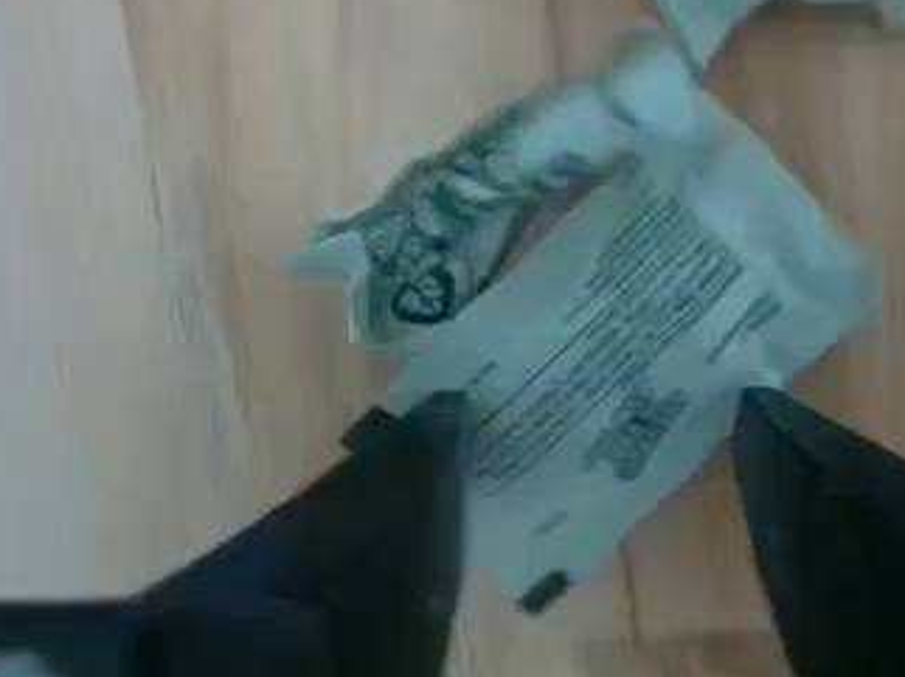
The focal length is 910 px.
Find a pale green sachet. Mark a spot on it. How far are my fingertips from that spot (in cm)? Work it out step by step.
Where the fingertips would meet: pixel (613, 431), depth ≈ 11.0 cm
Pale green sachet: pixel (414, 251), depth ≈ 10.7 cm
Forward = object depth - fingertip depth = 10.7 - 11.0 = -0.3 cm
Right of the fingertips ≈ -2.3 cm
Down from the fingertips ≈ -2.2 cm
Straight-line distance = √(forward² + right² + down²) = √((-0.3)² + (-2.3)² + (-2.2)²) = 3.2 cm
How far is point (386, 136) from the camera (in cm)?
11.4
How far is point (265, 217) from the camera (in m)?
0.117
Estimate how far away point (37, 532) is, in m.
0.127
